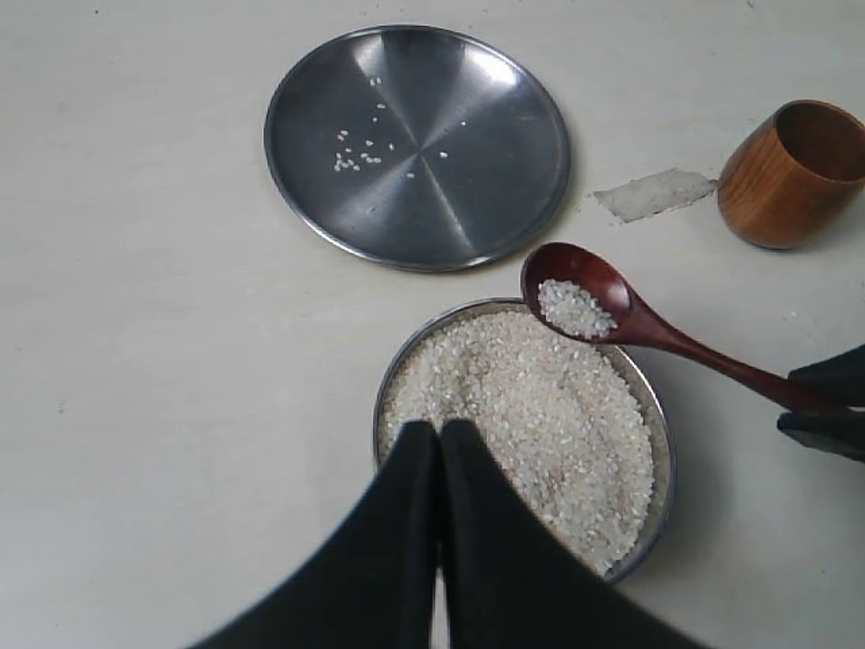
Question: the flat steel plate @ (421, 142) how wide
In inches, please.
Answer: Maybe 8.0in.

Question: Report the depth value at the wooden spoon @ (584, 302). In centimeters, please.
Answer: Estimated at 32.4cm.

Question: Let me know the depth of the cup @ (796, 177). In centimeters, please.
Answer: Somewhere near 39.4cm.

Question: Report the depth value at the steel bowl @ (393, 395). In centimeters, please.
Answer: Around 30.5cm.

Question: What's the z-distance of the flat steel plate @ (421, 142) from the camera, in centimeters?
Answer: About 45.2cm.

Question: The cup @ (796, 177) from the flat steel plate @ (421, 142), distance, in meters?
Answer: Approximately 0.231m.

